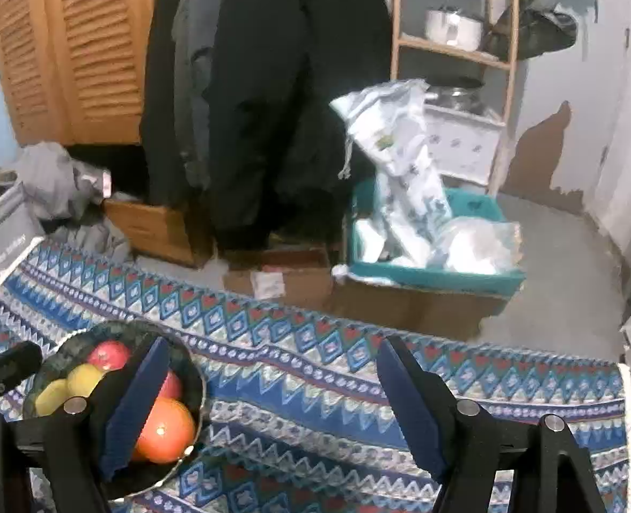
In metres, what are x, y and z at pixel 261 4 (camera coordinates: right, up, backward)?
(-0.078, 0.437, -0.448)

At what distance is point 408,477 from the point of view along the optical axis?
0.295 metres

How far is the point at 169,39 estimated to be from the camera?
19.79 inches

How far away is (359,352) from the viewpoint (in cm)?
39.9

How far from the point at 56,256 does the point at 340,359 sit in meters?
0.542

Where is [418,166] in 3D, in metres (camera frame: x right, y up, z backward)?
(0.220, 0.186, -0.655)

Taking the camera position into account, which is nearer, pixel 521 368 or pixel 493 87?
pixel 521 368

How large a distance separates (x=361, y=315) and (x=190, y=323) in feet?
1.142

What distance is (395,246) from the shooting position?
25.07 inches

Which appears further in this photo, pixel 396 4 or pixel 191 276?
pixel 191 276

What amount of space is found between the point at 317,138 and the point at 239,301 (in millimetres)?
360

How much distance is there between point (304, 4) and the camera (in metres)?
0.480

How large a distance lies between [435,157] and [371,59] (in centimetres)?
27.5

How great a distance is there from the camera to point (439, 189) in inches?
27.03

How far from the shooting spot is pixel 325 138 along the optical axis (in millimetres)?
609

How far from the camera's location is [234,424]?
0.303m

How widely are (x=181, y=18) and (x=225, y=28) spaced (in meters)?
0.108

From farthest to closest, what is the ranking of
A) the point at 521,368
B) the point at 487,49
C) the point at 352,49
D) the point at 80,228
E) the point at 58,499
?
the point at 80,228, the point at 487,49, the point at 352,49, the point at 521,368, the point at 58,499

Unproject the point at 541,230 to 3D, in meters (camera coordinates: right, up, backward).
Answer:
(1.098, 0.120, -1.327)

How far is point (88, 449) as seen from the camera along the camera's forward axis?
5.5 cm

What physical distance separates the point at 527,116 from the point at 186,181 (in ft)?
5.086

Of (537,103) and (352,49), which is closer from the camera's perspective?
(352,49)

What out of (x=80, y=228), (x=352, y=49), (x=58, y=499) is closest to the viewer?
(x=58, y=499)
